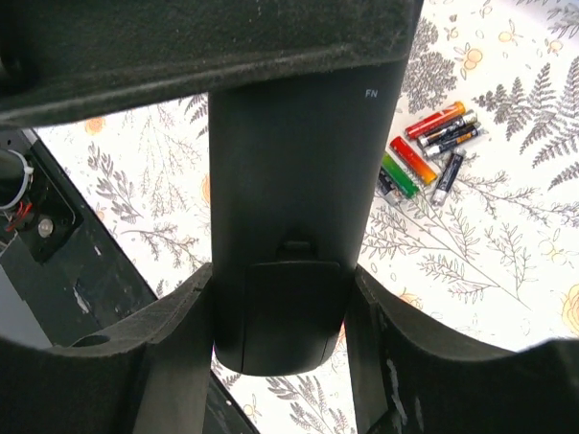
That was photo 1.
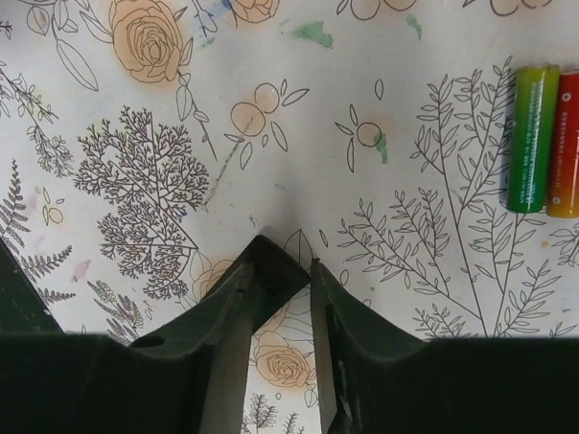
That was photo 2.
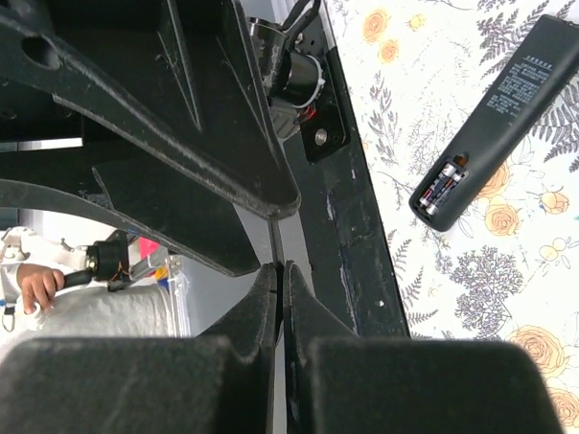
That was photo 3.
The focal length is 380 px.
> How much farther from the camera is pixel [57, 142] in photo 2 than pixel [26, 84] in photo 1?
9.0cm.
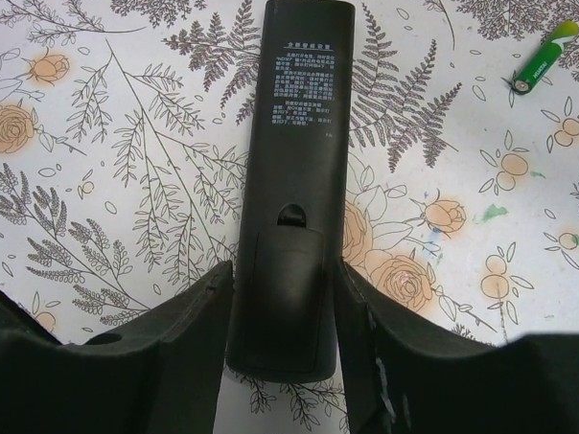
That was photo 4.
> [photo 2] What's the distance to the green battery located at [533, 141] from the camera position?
10.8cm.
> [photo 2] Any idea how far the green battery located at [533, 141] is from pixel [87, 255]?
18.0cm.
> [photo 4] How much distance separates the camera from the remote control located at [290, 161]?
16.9cm.
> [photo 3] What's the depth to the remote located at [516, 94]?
29.4cm.
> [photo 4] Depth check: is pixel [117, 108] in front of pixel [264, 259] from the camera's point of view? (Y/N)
N.
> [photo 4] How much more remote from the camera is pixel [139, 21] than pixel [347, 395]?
9.0cm.
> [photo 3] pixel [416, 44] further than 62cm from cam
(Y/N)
N.
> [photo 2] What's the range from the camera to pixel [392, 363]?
4.4cm.
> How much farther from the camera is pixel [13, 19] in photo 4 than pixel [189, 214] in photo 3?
5.6cm.
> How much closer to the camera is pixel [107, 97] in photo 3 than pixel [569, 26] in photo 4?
8.7cm.
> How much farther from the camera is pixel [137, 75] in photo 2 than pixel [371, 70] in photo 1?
4.8cm.
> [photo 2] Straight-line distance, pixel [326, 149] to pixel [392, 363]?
9.6cm.
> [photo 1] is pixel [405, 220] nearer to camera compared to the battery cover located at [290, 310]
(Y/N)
N.
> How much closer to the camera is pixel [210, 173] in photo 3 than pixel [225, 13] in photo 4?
9.8cm.
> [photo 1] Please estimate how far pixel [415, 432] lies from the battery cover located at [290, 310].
5.4cm.
